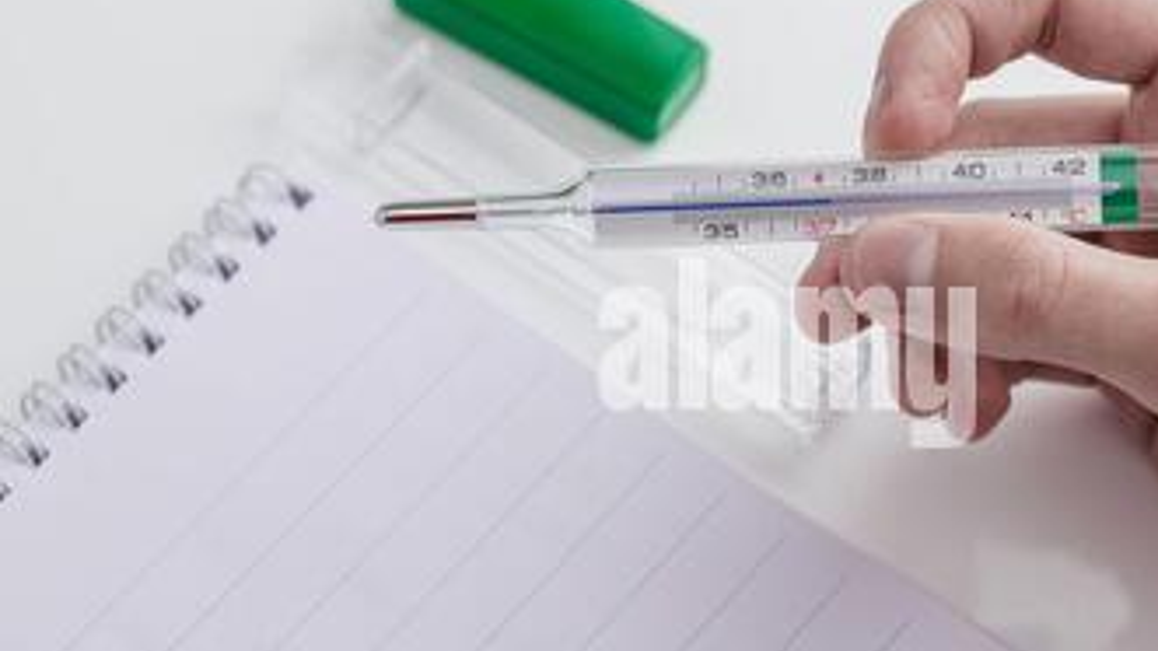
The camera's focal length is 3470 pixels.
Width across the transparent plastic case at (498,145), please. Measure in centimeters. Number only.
2.1
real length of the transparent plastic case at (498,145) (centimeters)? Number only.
9.8
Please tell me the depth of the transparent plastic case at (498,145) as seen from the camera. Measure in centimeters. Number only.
53.2
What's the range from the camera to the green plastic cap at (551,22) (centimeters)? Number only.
53.1
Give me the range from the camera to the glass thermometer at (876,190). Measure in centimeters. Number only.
48.4
